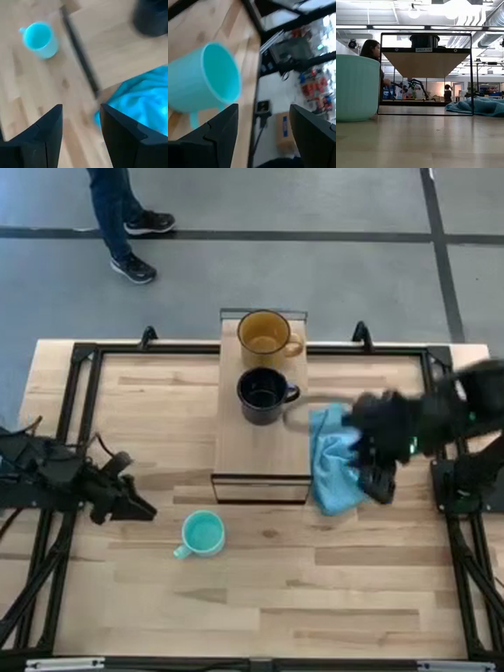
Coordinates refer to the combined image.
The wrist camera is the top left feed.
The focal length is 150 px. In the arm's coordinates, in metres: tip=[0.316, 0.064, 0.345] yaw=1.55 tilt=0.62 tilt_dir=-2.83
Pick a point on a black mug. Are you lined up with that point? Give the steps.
Black mug: at (159, 19)
Going straight down, the gripper lands at: (99, 116)
Offset right in the picture ≈ 0.113 m
Offset up in the picture ≈ 0.156 m
Picture right, in the arm's axes = (cos(yaw), sin(yaw)) = (cos(1.55), sin(1.55)) = (0.021, 1.000)
Picture up, in the arm's axes = (-sin(yaw), cos(yaw)) = (-1.000, 0.021)
Move = offset right × picture right + offset up × picture up = 0.113 × (0.021, 1.000) + 0.156 × (-1.000, 0.021) = (-0.154, 0.116) m
Target = tip + move = (0.316, 0.064) + (-0.154, 0.116) = (0.162, 0.180) m
Length of the move = √((-0.154)² + 0.116²) = 0.193 m
Lined up (within 0.02 m)? 0.193 ≥ 0.02, so no
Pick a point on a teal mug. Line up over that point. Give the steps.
Teal mug: at (39, 39)
Going straight down, the gripper lands at: (99, 116)
Offset right in the picture ≈ -0.177 m
Offset up in the picture ≈ 0.239 m
Picture right, in the arm's axes = (cos(yaw), sin(yaw)) = (cos(1.55), sin(1.55)) = (0.021, 1.000)
Picture up, in the arm's axes = (-sin(yaw), cos(yaw)) = (-1.000, 0.021)
Move = offset right × picture right + offset up × picture up = -0.177 × (0.021, 1.000) + 0.239 × (-1.000, 0.021) = (-0.243, -0.172) m
Target = tip + move = (0.316, 0.064) + (-0.243, -0.172) = (0.073, -0.108) m
Length of the move = √((-0.243)² + (-0.172)²) = 0.298 m
Already lined up (within 0.02 m)? 0.298 ≥ 0.02, so no
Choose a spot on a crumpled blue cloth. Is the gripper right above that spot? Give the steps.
Crumpled blue cloth: at (154, 102)
Going straight down, the gripper lands at: (99, 116)
Offset right in the picture ≈ 0.145 m
Offset up in the picture ≈ 0.034 m
Picture right, in the arm's axes = (cos(yaw), sin(yaw)) = (cos(1.55), sin(1.55)) = (0.021, 1.000)
Picture up, in the arm's axes = (-sin(yaw), cos(yaw)) = (-1.000, 0.021)
Move = offset right × picture right + offset up × picture up = 0.145 × (0.021, 1.000) + 0.034 × (-1.000, 0.021) = (-0.031, 0.146) m
Target = tip + move = (0.316, 0.064) + (-0.031, 0.146) = (0.285, 0.210) m
Length of the move = √((-0.031)² + 0.146²) = 0.149 m
Lined up (within 0.02 m)? 0.149 ≥ 0.02, so no
